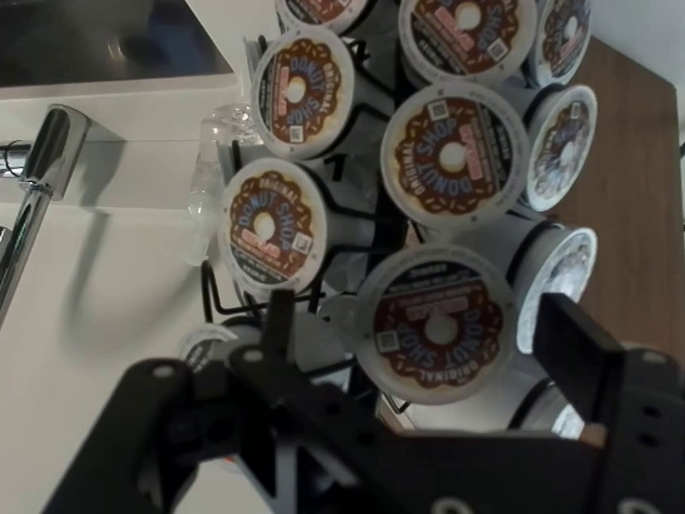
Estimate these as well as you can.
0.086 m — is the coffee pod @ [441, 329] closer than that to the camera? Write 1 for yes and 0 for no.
0
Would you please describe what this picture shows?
A black gripper is positioned in front of a wire rack filled with Donut Shop single-serve pods, with a white surface on the left and a brown wooden surface on the right.
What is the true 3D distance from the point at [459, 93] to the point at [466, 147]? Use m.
0.019 m.
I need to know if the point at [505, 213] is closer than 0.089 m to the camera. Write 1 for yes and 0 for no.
0
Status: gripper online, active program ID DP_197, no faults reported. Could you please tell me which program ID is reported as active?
The active program ID is DP_197.
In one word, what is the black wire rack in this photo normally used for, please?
Storage
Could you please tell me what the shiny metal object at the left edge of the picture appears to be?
A chrome faucet
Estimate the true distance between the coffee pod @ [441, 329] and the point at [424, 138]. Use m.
0.065 m.
